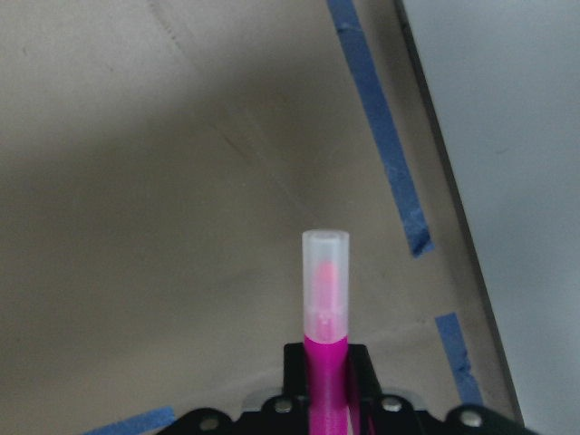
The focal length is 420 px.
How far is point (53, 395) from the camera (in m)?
0.20
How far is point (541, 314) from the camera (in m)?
0.19
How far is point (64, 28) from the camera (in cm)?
17.1
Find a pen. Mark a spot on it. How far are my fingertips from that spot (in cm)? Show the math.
Where the fingertips would meet: at (325, 369), depth ≈ 16.0 cm
Pen: at (324, 246), depth ≈ 14.3 cm
Ahead = object depth − fingertip depth = 14.3 − 16.0 = -1.7 cm
Right of the fingertips ≈ -0.1 cm
Down from the fingertips ≈ -4.8 cm
Straight-line distance = √(ahead² + right² + down²) = √((-1.7)² + (-0.1)² + (-4.8)²) = 5.1 cm
